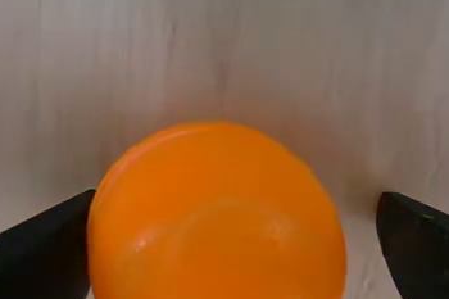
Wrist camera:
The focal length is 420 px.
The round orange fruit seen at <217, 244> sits 3.3 centimetres from the gripper's fingertips.
